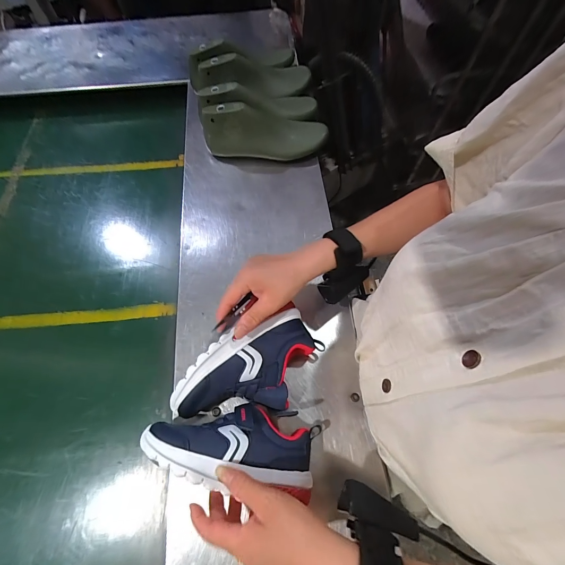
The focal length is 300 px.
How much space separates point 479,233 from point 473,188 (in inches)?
4.21

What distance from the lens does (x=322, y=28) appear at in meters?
0.731

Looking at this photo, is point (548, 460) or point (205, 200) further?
point (205, 200)

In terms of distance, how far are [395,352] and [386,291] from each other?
0.183 feet

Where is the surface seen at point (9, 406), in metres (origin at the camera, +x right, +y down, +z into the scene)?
(-0.389, 0.177, 0.426)

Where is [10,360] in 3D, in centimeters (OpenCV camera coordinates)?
(-41.2, 11.8, 45.3)

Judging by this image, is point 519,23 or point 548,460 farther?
point 519,23

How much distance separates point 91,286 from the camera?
0.509 metres

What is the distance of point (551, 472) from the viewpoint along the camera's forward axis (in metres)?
0.144

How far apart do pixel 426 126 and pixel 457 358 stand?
982mm

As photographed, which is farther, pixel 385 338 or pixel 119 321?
pixel 119 321

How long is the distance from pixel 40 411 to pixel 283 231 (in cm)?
45.5

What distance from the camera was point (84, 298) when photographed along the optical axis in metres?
0.500

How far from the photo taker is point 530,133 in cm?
22.2

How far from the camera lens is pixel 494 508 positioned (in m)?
0.163

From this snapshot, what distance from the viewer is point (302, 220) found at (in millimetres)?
539

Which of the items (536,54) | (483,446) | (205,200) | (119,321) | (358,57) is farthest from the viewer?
(536,54)

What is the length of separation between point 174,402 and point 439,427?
0.924 ft

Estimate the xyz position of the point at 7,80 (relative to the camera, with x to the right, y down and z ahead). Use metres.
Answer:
(-0.624, -0.458, 0.678)

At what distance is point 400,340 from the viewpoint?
26.1 cm

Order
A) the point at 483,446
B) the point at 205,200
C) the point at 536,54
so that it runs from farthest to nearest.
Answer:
the point at 536,54 → the point at 205,200 → the point at 483,446

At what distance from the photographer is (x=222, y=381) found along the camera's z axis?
14.03 inches

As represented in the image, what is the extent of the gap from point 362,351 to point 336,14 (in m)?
0.764
